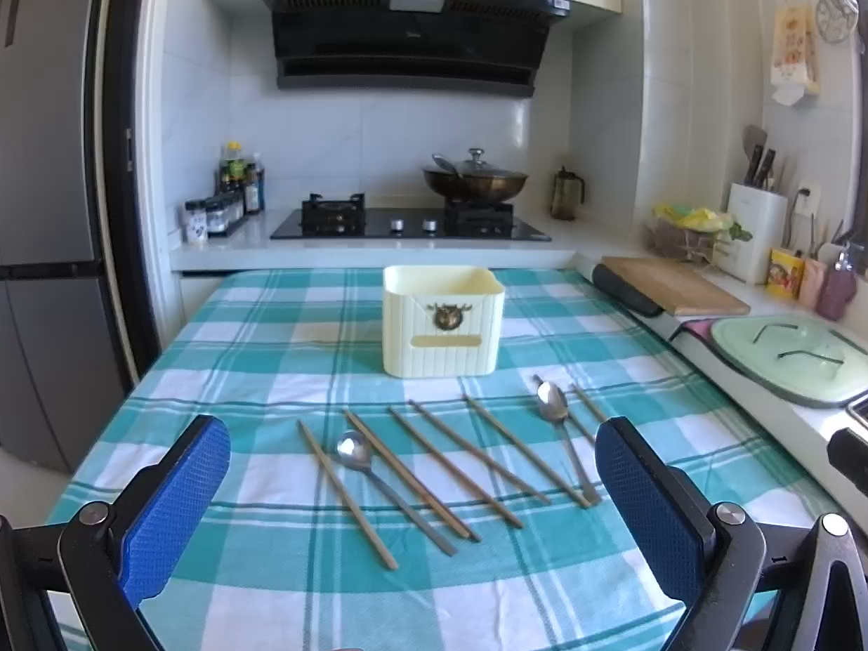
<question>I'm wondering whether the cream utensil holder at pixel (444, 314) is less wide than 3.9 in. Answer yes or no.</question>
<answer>no</answer>
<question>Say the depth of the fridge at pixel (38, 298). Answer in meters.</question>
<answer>0.881</answer>
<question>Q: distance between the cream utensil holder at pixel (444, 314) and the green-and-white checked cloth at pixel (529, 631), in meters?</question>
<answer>0.391</answer>
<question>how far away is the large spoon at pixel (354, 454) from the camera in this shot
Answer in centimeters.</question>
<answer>42.3</answer>
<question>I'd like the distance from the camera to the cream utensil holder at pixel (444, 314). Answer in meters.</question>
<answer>0.559</answer>
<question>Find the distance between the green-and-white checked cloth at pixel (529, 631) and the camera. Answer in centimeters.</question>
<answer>24.1</answer>
